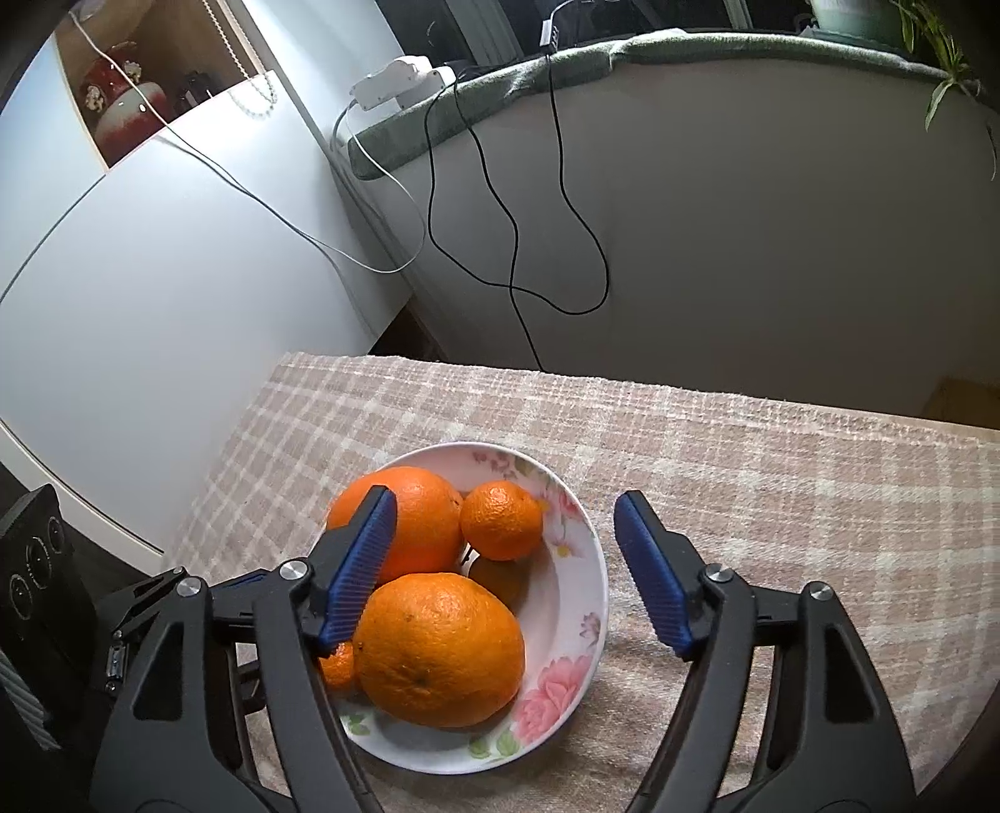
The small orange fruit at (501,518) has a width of 3.6 cm.
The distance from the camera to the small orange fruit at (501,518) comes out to 15.7 cm.
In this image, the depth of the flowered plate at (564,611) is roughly 14.8 cm.
